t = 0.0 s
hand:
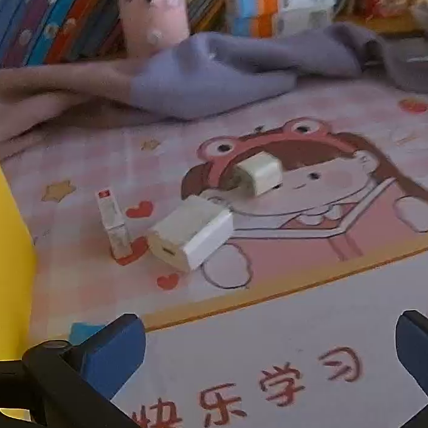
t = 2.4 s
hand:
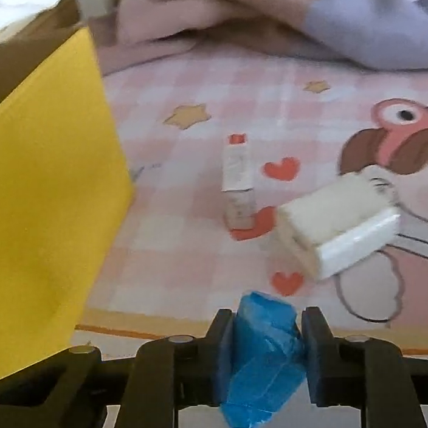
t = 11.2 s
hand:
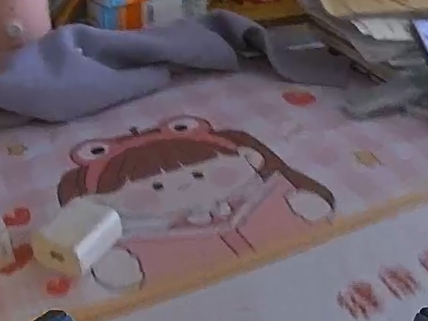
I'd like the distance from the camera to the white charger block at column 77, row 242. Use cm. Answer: 35.2cm
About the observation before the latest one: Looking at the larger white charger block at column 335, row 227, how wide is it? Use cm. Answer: 4.4cm
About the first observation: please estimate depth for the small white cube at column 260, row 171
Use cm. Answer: 37.2cm
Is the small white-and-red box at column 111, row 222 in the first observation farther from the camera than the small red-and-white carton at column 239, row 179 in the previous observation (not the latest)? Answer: Yep
